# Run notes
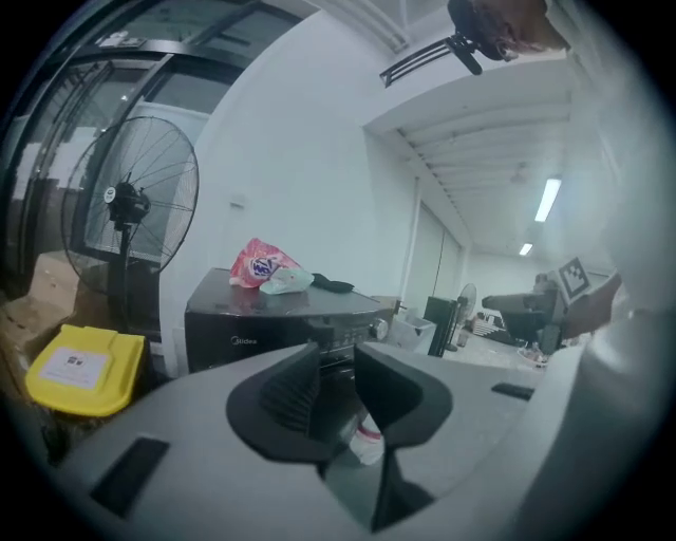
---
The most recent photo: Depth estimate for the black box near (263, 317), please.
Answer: 0.9 feet
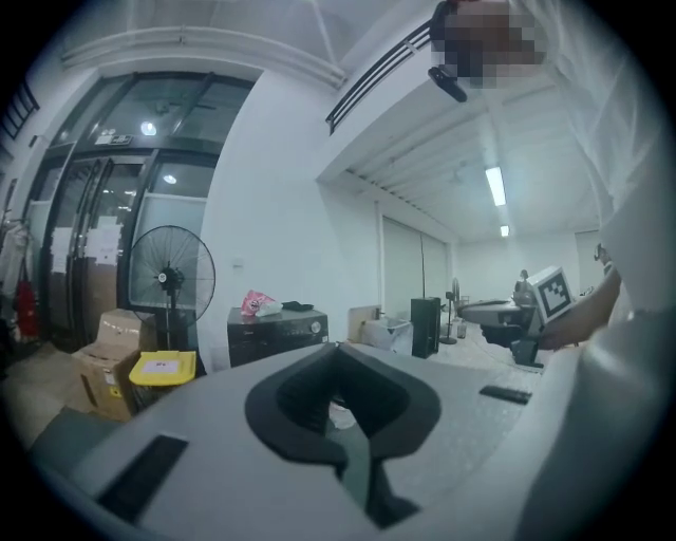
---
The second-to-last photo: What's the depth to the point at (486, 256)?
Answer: 14.3 feet
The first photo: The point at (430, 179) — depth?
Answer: 7.0 feet
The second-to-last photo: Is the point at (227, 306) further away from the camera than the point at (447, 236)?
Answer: no
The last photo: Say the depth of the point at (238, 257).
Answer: 4.5 feet
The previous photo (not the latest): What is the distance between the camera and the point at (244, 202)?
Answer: 2.9 feet
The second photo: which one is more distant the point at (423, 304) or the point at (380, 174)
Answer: the point at (423, 304)
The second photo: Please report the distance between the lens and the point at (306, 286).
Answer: 5.8 feet
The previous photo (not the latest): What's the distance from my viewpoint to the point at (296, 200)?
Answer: 3.5 feet
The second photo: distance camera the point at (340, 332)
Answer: 6.6 feet
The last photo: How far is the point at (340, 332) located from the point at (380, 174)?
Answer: 7.8 feet
